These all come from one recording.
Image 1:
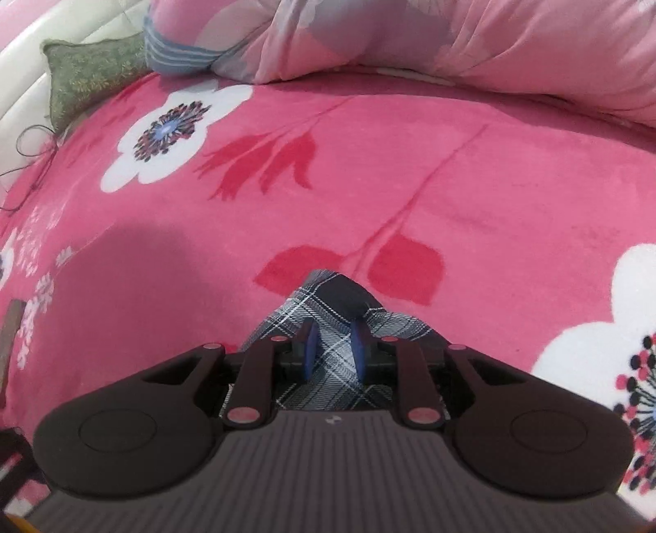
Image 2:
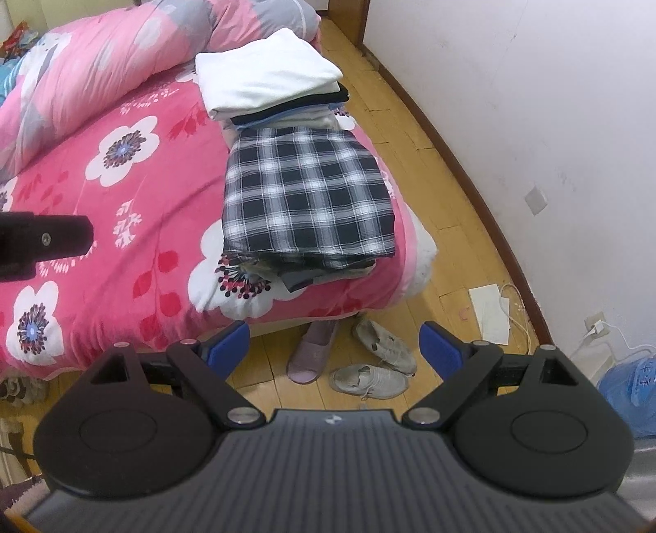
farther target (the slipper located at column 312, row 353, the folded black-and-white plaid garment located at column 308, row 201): The slipper
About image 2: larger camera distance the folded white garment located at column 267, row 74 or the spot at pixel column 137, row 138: The spot at pixel column 137, row 138
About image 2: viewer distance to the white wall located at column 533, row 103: 0.790 m
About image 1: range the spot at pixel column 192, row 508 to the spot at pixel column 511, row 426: 0.062 m
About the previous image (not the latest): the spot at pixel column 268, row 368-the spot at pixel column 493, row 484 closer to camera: The spot at pixel column 493, row 484
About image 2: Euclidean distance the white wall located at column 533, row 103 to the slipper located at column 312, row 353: 1.110 m
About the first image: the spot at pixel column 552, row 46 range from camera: 0.148 m
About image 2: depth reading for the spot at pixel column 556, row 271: 0.895 m
